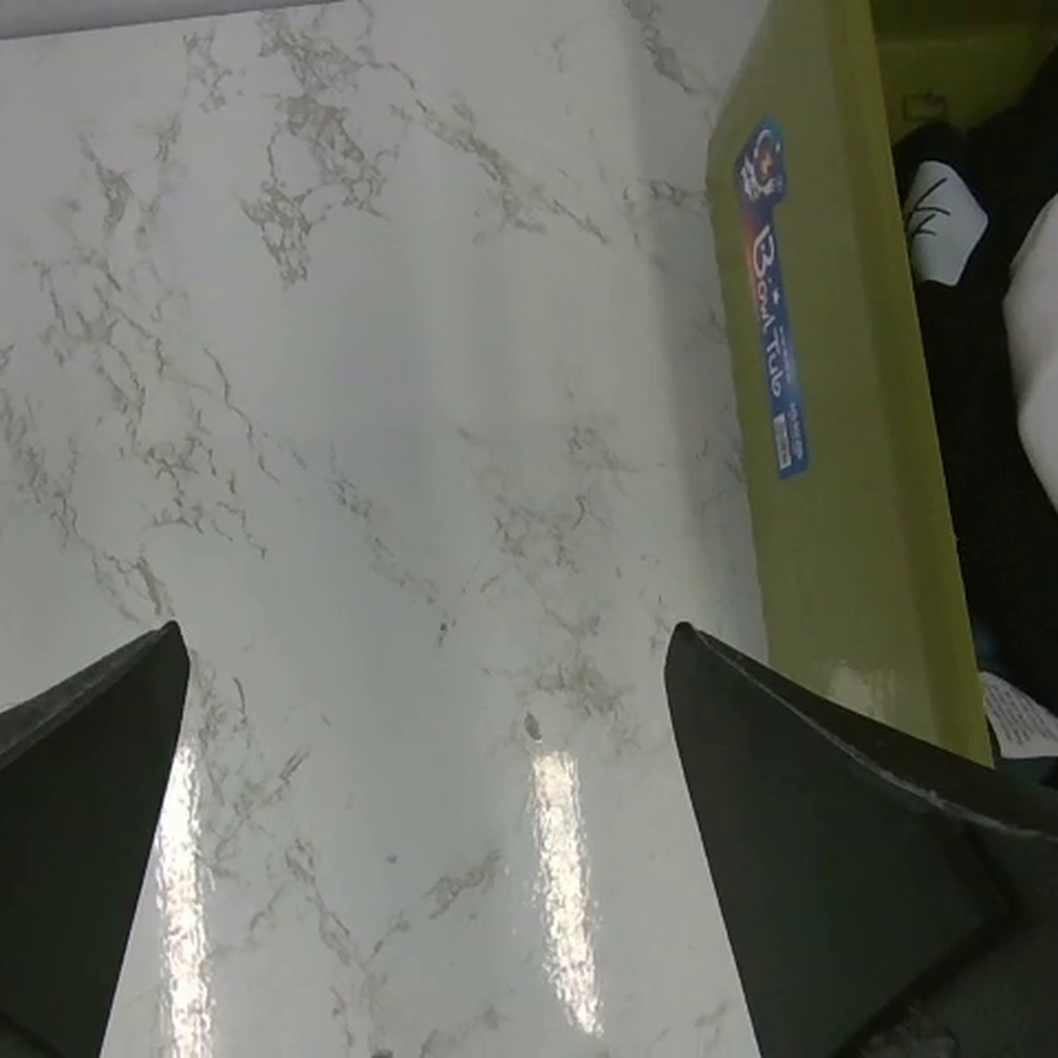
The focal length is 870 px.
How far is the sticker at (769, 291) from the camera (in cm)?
30.1
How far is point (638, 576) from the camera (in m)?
0.371
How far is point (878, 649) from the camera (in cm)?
23.3
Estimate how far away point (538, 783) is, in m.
0.363
